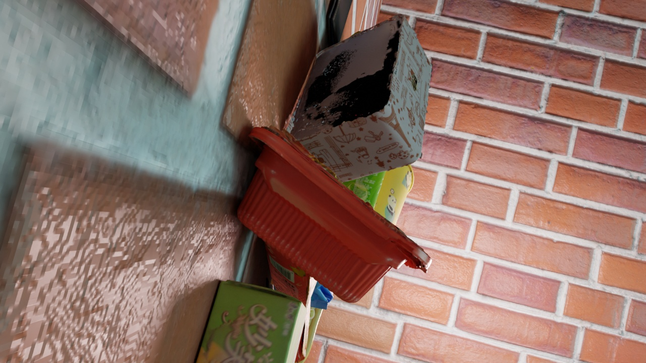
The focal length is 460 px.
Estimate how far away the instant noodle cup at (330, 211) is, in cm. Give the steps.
Endpoints: (254, 127), (425, 271)
Physical span ≈ 19.2 cm
Apparent span = sqrt((425 - 254)^2 + (271 - 127)^2) = 224 px
Distance = focal length * physical span / apparent span = 460 * 19.2 / 224 = 39.4 cm
